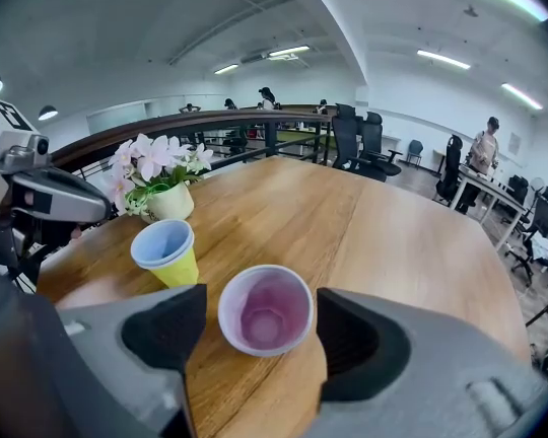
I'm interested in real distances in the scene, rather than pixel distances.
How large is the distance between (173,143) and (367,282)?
0.435 m

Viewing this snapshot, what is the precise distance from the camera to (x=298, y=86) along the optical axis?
13.556ft

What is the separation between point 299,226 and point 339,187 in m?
0.264

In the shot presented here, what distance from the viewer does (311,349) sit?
14.0cm

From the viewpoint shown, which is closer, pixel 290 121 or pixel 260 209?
pixel 260 209

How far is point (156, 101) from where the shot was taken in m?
3.383

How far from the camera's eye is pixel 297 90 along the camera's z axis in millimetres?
4216

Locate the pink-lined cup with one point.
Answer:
(266, 311)

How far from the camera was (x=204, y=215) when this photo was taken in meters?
0.328

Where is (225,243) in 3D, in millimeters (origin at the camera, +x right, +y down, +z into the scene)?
(-85, 45, 263)

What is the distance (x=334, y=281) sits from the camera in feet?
0.699

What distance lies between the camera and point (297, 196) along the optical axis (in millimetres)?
416

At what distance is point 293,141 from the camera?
1.142m

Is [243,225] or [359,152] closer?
[243,225]

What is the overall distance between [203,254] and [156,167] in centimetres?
16.5

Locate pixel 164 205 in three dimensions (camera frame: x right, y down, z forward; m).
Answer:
(-0.216, -0.026, 0.260)

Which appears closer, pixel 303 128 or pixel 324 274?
pixel 324 274

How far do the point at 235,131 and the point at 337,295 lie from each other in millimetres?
3702
